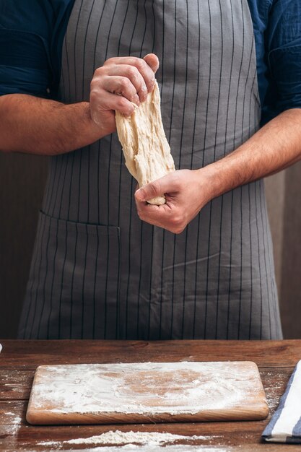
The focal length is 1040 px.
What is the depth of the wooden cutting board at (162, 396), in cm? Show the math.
Opposite edges: (30, 395), (264, 390)
True size ≈ 32.7 cm
Size in the image = √((264 - 30)² + (395 - 390)²) = 234 px
Depth = focal length · true size / size in the image = 1040 · 32.7 / 234 = 145.3 cm
